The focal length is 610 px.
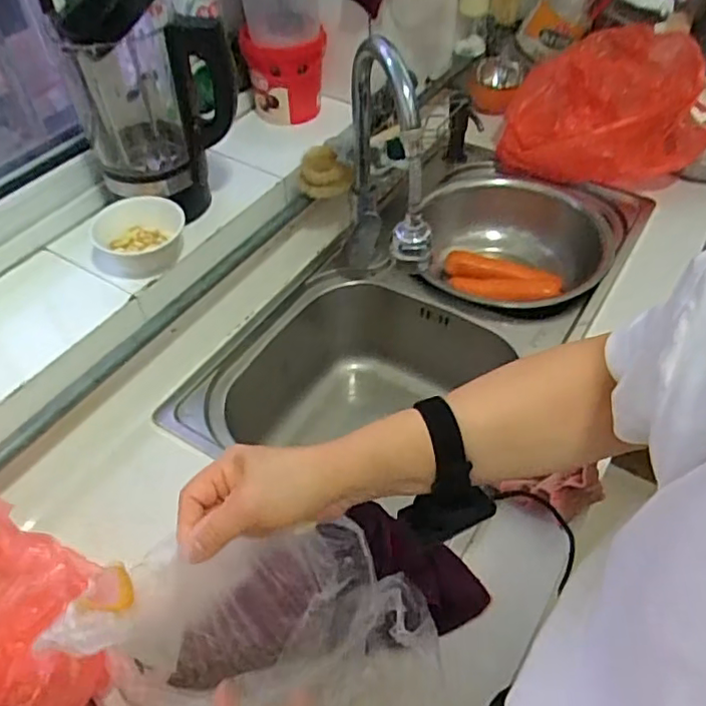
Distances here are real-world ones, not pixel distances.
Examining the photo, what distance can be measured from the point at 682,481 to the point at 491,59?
1.104 m

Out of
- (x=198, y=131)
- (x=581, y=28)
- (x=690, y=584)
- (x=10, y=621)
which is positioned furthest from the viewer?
(x=581, y=28)

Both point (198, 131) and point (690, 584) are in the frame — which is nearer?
point (690, 584)

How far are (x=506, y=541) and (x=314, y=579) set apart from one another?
0.228 m

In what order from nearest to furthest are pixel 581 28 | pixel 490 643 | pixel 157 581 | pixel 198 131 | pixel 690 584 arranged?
pixel 690 584 → pixel 157 581 → pixel 490 643 → pixel 198 131 → pixel 581 28

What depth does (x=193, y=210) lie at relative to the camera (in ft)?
2.675

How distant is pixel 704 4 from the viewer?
1141 millimetres

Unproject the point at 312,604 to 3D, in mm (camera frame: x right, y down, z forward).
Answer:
(-31, 192, 468)

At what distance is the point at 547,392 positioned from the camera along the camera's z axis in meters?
0.410

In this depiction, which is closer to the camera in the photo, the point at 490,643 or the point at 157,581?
the point at 157,581

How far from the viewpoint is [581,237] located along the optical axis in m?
0.975

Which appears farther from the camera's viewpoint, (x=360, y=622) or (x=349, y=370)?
(x=349, y=370)

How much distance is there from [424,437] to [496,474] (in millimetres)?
56

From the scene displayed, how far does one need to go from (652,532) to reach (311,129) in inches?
34.61

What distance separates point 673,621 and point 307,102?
91.5 centimetres

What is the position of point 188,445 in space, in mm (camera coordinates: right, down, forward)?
(-190, 107, 707)

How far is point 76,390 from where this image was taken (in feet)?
2.218

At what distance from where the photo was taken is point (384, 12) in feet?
3.123

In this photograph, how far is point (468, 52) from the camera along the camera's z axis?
117.7cm

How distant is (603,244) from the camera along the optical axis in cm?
98.2

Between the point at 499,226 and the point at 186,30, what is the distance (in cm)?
57.7

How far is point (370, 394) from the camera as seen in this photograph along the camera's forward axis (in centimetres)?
100.1

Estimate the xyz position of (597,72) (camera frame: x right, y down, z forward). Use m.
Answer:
(0.399, -0.457, 1.003)
